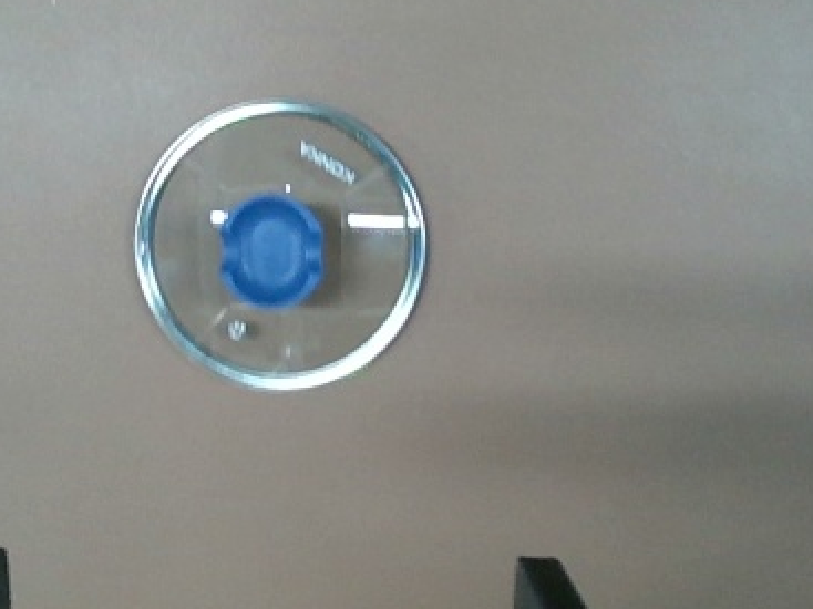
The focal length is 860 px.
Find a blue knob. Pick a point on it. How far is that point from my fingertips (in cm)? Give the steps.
Where the fingertips would meet: pixel (263, 606), depth ~ 16.4 cm
Blue knob: pixel (273, 238), depth ~ 46.4 cm
Forward = object depth - fingertip depth = 46.4 - 16.4 = 30.0 cm
Right of the fingertips ~ -1.3 cm
Down from the fingertips ~ -8.6 cm
Straight-line distance = sqrt(forward**2 + right**2 + down**2) = sqrt(30.0**2 + (-1.3)**2 + (-8.6)**2) = 31.2 cm
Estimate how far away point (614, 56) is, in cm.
49.2
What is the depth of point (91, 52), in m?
0.51
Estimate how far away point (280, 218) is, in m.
0.46
